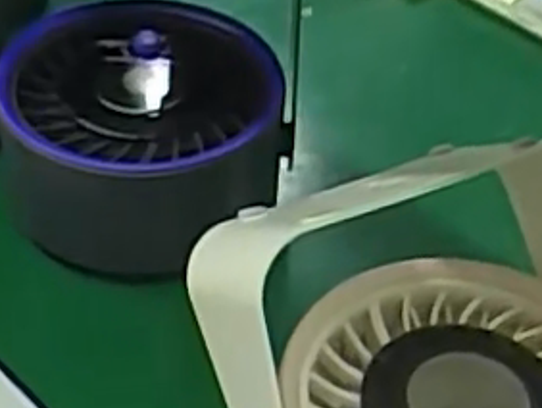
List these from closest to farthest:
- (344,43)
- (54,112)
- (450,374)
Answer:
(450,374)
(54,112)
(344,43)

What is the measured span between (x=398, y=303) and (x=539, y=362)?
61mm

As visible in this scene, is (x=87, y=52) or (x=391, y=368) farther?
(x=87, y=52)

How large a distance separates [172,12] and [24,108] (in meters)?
0.10

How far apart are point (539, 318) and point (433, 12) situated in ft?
1.18

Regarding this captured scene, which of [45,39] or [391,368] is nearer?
[391,368]

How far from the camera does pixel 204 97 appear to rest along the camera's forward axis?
21.66 inches

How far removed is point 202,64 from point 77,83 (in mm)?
62

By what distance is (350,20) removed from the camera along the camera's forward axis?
0.75 metres

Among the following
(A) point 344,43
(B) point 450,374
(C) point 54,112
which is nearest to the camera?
(B) point 450,374

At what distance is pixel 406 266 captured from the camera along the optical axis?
0.46 m

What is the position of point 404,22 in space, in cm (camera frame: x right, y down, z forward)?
(8.8, -12.0, 75.7)

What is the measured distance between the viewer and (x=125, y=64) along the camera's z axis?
0.56 m

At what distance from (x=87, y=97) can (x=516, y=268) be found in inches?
8.88

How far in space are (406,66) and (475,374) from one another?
1.124ft

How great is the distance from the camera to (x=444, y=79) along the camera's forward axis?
28.05 inches

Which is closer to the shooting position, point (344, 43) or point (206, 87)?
point (206, 87)

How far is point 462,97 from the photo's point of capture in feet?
2.27

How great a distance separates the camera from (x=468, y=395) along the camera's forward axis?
41.3cm

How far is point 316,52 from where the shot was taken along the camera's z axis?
0.71 metres

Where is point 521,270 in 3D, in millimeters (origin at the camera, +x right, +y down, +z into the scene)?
(101, 27, 457)

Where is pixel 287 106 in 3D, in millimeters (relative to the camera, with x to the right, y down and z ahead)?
(8, -48, 570)

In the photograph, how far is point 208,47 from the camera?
0.57 meters
